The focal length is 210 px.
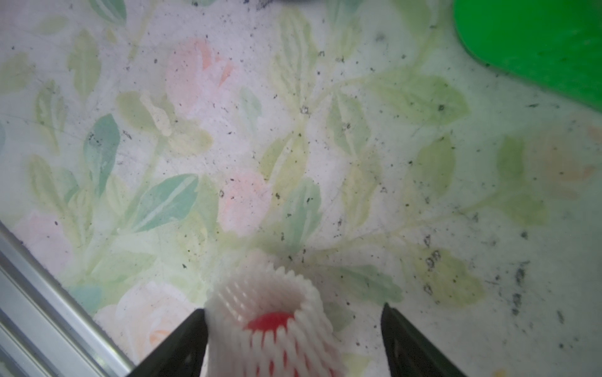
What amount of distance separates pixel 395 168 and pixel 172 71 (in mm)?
150

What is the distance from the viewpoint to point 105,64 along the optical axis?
0.134 m

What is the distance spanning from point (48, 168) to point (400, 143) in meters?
0.229

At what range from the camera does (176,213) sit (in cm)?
13.8

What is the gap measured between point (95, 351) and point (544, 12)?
1.119ft

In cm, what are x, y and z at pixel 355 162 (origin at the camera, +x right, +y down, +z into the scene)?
(3.7, -2.0, 13.0)

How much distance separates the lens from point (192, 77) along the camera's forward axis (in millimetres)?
132

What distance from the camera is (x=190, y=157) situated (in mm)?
135

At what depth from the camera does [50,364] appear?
5.92 inches

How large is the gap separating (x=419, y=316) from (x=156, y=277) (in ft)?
0.572

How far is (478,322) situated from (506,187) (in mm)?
80

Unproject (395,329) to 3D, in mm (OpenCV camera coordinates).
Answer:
(39, 48, 82)

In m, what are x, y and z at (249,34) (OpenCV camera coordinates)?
(-0.028, -0.092, 0.128)

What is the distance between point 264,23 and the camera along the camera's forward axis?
5.01 inches

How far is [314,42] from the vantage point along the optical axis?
12.7 cm

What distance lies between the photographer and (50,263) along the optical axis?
14.5cm

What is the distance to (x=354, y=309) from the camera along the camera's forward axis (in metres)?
0.137

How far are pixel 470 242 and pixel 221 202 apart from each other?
0.158m
